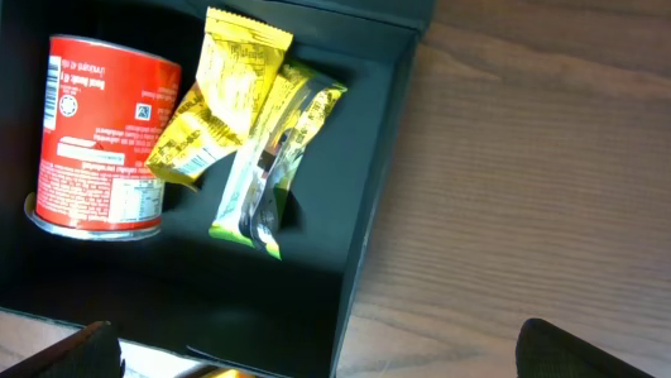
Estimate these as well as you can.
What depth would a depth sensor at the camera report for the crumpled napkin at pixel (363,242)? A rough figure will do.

I can't find the crumpled napkin in this picture.

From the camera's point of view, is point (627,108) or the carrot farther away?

I can't spot any carrot.

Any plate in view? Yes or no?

no

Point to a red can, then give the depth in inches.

(101,135), 8 inches

